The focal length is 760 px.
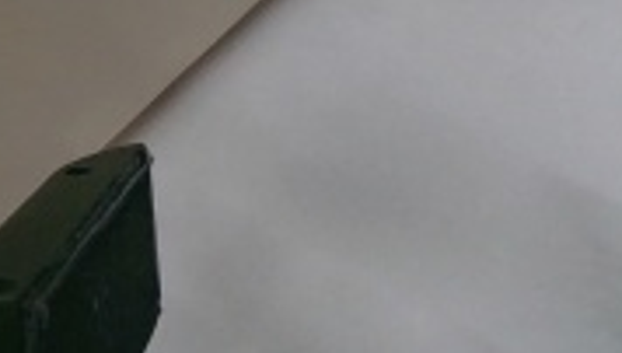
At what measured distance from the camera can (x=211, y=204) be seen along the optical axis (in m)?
0.148

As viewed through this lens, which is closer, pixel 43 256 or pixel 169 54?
pixel 43 256

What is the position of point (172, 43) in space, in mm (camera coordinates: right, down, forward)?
(-26, -26, 147)

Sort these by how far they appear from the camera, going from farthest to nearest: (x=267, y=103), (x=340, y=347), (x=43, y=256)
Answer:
1. (x=267, y=103)
2. (x=340, y=347)
3. (x=43, y=256)

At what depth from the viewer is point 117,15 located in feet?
0.419

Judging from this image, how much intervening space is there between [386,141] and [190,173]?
4.0 cm

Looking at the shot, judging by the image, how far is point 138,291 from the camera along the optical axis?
3.62 inches

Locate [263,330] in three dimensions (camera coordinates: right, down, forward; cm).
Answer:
(-0.8, 2.7, 13.5)

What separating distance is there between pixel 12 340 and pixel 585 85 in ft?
0.426

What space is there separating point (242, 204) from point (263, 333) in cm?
2.6

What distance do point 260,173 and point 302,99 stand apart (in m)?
0.020

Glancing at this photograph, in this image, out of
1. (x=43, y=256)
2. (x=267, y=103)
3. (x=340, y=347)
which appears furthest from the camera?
(x=267, y=103)

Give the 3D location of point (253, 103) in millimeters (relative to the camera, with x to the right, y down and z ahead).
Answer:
(-12, -16, 161)

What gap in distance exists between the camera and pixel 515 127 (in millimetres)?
154

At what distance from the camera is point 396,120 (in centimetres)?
15.7

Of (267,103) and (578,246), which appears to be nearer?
(578,246)

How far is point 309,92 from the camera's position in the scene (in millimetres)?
162

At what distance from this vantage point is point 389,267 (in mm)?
139

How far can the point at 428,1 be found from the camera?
174 mm

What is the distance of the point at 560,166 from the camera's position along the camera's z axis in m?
0.149

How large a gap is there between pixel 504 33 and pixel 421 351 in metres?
0.076

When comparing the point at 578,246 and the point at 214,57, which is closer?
the point at 578,246
